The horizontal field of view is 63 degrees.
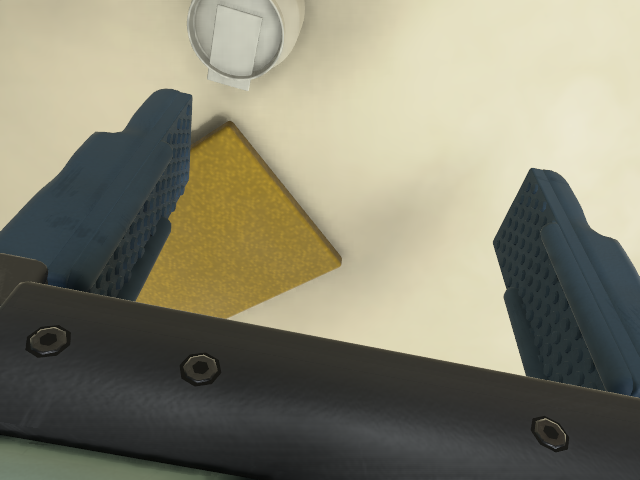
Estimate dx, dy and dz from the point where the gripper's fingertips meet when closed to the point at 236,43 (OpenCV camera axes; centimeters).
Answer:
(-3.6, -4.2, 1.0)

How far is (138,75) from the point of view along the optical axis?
21.5 centimetres

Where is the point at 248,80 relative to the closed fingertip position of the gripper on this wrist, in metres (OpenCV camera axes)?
(-0.033, -0.032, 0.017)

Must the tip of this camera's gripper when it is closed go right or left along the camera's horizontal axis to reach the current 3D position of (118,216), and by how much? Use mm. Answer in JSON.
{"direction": "left", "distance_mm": 47}

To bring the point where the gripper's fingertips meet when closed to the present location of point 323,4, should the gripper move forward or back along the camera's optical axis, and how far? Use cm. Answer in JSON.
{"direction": "forward", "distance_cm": 4.1}

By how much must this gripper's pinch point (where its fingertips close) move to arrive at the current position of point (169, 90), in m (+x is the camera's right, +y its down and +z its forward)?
(-0.050, -0.020, -0.014)

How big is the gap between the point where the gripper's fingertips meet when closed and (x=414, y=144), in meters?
0.082

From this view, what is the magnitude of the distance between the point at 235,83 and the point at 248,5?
0.024 meters

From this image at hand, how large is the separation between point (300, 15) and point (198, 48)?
0.116 feet

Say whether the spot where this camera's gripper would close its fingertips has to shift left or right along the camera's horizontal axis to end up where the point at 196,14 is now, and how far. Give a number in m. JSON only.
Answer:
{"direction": "left", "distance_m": 0.047}

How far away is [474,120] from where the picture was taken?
0.709ft

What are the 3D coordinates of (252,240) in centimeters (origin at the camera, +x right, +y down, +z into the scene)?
(-3.3, 0.0, 25.4)

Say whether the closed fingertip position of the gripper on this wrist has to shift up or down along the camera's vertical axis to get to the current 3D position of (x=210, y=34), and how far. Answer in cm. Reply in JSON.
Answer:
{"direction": "up", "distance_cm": 4.4}

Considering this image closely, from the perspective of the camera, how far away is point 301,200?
0.247 meters

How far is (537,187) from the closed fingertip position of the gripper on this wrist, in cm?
5.0

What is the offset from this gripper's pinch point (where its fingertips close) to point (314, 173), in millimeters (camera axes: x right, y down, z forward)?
(-12, -11, 85)

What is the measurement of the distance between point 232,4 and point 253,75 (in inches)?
0.85

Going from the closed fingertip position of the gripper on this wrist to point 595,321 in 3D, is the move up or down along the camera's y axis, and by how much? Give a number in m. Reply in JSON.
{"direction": "down", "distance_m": 0.035}

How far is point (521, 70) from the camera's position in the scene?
0.664 ft

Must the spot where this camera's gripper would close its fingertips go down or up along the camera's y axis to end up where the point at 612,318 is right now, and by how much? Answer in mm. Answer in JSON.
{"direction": "down", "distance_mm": 35}
